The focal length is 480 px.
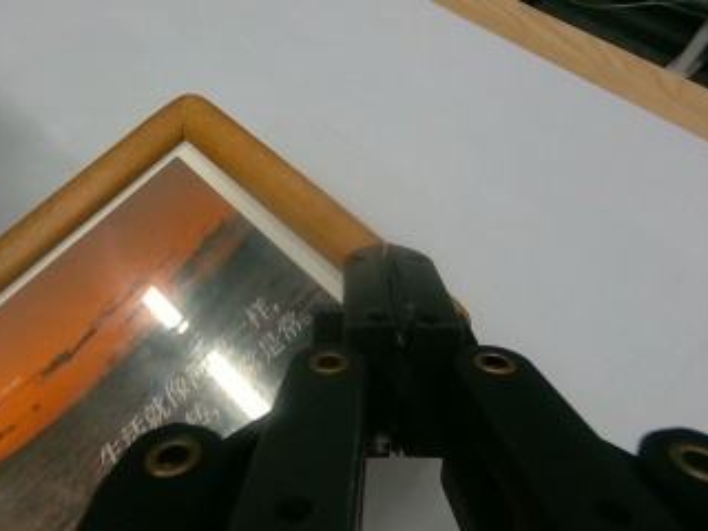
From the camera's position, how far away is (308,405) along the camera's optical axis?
6.2 cm

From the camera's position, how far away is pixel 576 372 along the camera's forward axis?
0.590ft

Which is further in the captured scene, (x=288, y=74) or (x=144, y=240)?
(x=288, y=74)

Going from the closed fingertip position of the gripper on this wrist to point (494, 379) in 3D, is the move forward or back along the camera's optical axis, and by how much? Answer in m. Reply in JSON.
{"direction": "back", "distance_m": 0.044}

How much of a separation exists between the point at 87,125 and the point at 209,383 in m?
0.17

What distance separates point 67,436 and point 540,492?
11.4 centimetres

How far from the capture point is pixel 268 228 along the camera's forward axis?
0.14 m

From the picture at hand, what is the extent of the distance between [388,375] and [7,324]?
0.12 meters

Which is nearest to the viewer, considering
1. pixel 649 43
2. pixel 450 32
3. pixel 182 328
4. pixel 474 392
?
pixel 474 392

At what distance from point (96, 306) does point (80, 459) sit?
4.0 centimetres

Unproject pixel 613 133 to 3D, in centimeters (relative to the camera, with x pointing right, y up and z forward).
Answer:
(13.9, 7.1, 26.2)

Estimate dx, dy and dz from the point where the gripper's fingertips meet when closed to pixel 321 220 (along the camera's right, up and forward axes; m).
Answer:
(-0.013, 0.018, 0.009)

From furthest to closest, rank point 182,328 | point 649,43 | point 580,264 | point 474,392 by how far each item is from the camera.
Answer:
point 649,43, point 580,264, point 182,328, point 474,392

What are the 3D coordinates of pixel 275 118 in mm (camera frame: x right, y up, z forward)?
(-40, 75, 245)

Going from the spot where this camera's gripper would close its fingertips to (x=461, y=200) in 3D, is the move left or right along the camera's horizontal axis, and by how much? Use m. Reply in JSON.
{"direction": "right", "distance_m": 0.045}

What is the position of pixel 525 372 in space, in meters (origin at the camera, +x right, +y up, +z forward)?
(0.025, -0.015, 0.070)

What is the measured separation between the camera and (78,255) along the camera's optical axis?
0.450 ft

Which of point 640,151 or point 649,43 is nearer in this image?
point 640,151

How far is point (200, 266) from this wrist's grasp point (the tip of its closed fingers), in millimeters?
52

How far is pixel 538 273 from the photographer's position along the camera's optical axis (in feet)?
0.67

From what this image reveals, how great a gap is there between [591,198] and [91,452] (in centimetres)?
22.6

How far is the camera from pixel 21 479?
0.11 meters

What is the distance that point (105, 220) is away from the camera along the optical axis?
0.14 metres

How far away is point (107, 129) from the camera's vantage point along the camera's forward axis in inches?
9.01

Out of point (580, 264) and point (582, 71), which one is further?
point (582, 71)

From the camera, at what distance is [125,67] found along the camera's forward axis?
0.26m

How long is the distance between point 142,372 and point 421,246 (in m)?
0.12
